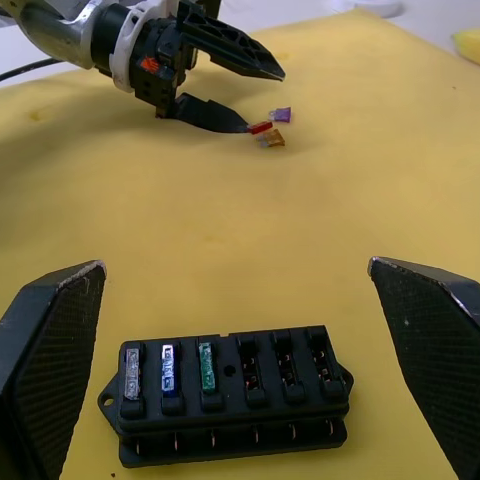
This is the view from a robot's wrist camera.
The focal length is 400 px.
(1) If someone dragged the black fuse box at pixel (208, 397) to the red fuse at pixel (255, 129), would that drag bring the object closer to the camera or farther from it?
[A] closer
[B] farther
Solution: [B]
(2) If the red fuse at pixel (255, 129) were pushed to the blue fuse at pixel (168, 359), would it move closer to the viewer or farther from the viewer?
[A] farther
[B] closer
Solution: [B]
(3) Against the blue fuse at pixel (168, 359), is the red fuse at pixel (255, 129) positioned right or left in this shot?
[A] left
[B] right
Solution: [B]
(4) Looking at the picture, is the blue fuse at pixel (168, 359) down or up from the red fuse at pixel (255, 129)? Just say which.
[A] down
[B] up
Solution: [A]
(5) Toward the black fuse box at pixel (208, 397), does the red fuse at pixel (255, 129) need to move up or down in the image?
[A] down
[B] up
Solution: [A]
